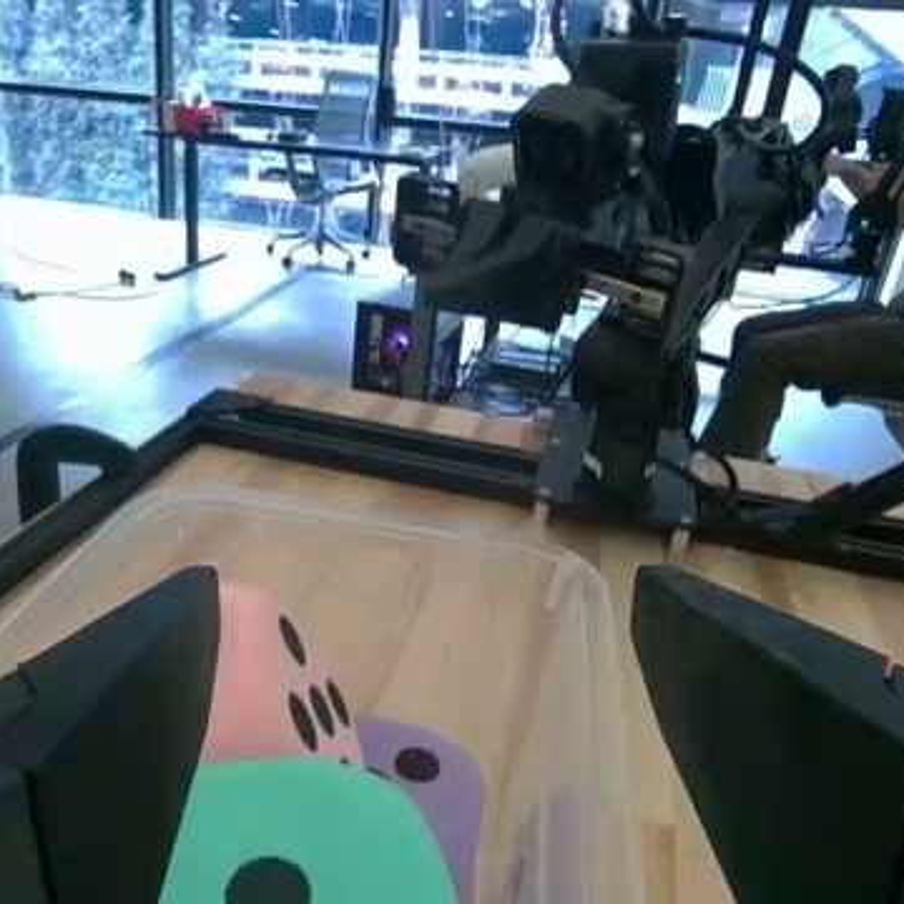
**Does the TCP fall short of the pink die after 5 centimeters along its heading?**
yes

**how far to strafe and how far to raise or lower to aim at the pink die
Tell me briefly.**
Slide 3.3 centimeters left and 7.8 centimeters down.

